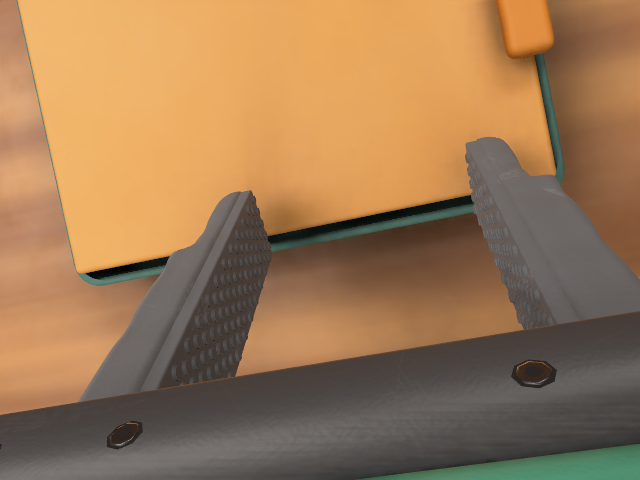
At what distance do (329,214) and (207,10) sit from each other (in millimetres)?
82

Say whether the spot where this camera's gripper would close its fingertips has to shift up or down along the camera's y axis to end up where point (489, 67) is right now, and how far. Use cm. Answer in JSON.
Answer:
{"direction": "up", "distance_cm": 4.3}

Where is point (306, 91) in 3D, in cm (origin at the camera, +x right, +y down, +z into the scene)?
(-0.5, -5.0, 19.8)

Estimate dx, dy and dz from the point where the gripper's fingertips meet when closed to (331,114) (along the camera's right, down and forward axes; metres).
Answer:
(-0.010, -0.030, 0.013)

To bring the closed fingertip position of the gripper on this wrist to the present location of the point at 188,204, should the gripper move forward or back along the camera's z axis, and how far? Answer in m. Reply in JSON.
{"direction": "forward", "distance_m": 0.023}

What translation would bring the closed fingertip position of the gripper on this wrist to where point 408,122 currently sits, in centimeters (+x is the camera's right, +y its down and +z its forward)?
(1.5, -2.7, 0.9)

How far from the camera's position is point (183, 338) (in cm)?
11.6

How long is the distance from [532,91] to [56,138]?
166 millimetres

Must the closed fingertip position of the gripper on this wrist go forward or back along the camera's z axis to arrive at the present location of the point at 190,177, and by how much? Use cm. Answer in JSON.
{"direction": "forward", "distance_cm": 2.2}

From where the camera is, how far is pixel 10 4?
25.7 centimetres

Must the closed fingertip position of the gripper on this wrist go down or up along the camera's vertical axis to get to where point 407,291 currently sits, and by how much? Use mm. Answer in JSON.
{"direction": "down", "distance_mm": 33}

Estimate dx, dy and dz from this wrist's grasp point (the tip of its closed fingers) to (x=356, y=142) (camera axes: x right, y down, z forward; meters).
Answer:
(-0.001, -0.020, 0.012)

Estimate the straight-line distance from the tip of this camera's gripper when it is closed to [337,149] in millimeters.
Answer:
24

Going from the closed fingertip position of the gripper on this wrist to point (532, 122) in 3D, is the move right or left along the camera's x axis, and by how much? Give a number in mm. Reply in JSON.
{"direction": "right", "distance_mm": 54}

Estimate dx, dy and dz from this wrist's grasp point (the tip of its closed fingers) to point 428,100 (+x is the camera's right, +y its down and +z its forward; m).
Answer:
(0.022, -0.033, 0.007)

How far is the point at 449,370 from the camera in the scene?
0.230 feet

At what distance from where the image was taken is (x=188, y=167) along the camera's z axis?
0.679ft

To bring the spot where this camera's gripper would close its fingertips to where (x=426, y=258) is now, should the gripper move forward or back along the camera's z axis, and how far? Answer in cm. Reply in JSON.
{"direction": "forward", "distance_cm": 5.0}

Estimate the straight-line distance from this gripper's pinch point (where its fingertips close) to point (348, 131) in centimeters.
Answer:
2.7

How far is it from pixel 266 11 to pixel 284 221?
0.071m
